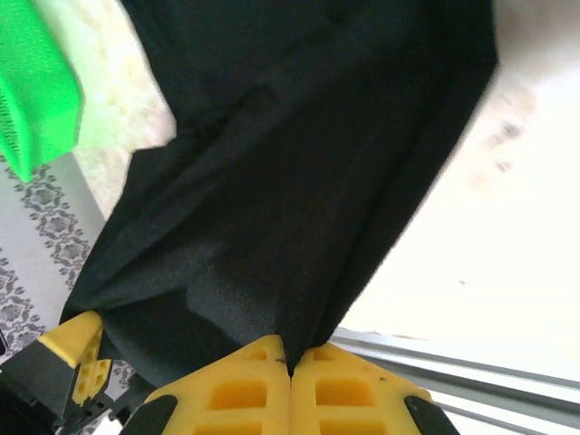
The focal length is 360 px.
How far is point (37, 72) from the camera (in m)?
0.459
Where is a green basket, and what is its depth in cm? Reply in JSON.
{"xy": [39, 85], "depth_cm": 45.9}
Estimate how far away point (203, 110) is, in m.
0.299
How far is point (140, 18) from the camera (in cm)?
31.8
